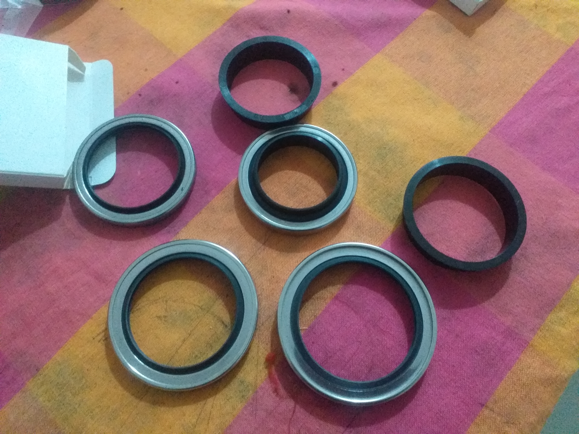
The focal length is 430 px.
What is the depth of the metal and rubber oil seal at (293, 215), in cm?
26.1
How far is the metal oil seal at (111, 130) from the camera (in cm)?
26.3
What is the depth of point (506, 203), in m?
0.247
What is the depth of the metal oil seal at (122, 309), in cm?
23.6
